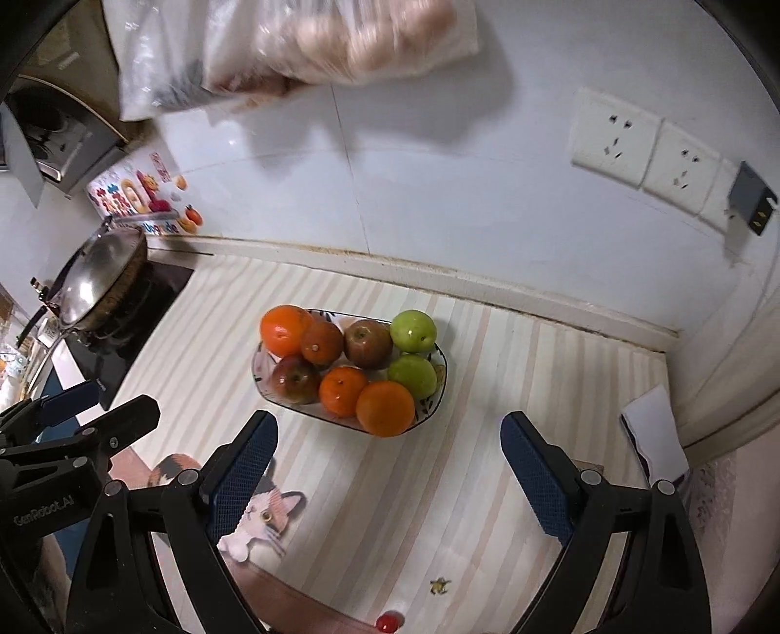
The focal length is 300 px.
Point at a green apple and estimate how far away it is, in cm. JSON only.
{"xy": [413, 331], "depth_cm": 35.0}
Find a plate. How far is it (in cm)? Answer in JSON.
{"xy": [263, 362], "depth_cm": 40.6}
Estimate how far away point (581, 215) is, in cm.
27.0
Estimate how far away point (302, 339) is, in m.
0.352
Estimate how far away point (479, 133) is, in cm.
24.7
